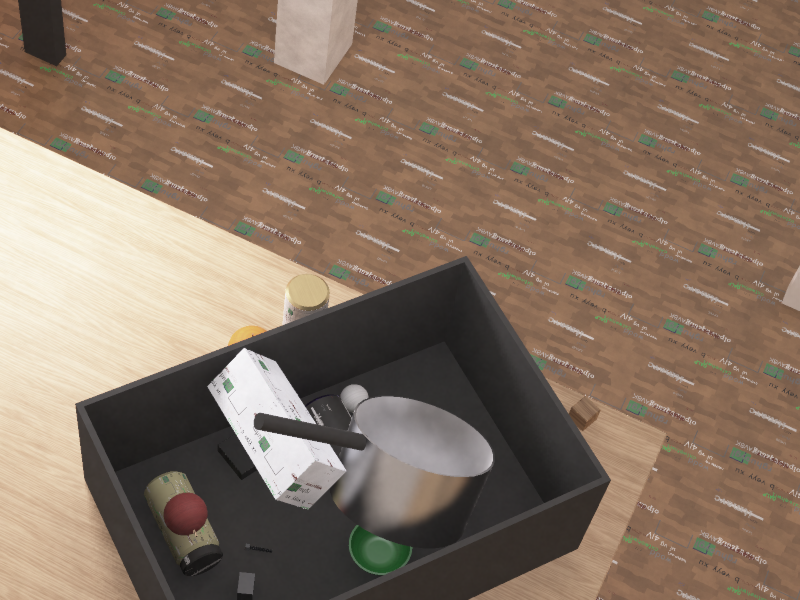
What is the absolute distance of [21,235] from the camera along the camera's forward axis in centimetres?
248.6

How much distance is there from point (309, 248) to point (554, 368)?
627 millimetres

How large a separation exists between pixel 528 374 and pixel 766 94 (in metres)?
2.09

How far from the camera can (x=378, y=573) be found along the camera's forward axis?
86.74 inches

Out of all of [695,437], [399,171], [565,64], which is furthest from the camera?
[565,64]

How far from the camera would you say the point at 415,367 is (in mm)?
2428

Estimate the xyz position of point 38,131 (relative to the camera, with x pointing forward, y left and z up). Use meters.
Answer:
(3.729, 0.856, 0.399)

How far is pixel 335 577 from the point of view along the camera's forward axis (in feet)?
7.29

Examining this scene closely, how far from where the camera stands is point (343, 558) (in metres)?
2.24

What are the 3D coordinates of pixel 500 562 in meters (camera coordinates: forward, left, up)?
(2.162, -0.138, -0.361)

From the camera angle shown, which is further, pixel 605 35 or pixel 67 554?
pixel 605 35

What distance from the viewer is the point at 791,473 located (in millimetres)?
3439

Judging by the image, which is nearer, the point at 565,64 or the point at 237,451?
the point at 237,451

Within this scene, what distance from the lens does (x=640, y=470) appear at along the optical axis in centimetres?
237.5

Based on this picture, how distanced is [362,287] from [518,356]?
4.560 feet

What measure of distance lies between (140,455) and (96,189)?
505 mm

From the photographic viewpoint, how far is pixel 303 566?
2.23 metres
